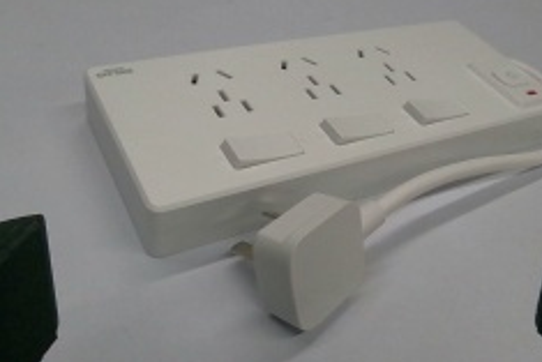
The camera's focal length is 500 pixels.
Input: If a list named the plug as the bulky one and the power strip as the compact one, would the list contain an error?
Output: yes
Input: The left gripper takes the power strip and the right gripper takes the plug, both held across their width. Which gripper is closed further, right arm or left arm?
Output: right arm
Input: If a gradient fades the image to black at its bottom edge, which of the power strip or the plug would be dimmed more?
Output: the plug
